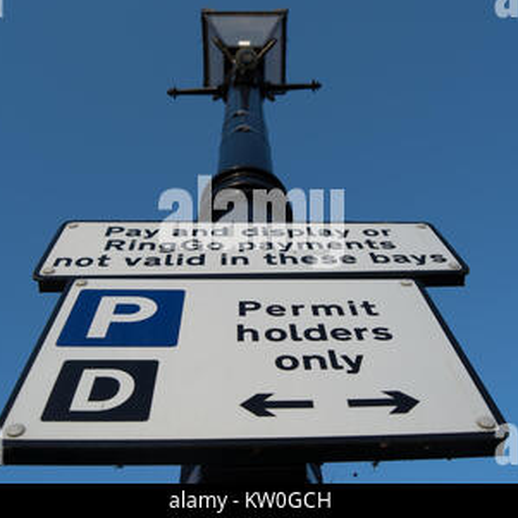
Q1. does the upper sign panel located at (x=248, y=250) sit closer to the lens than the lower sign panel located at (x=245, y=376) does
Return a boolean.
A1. False

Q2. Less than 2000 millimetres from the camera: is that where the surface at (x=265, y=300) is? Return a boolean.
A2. True

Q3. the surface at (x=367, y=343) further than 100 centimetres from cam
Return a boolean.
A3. False

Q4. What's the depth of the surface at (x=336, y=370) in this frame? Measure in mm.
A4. 600 millimetres

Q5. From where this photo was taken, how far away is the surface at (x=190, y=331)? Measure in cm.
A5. 65.1 centimetres

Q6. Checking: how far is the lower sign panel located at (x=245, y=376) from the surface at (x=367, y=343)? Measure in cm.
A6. 12.8 centimetres

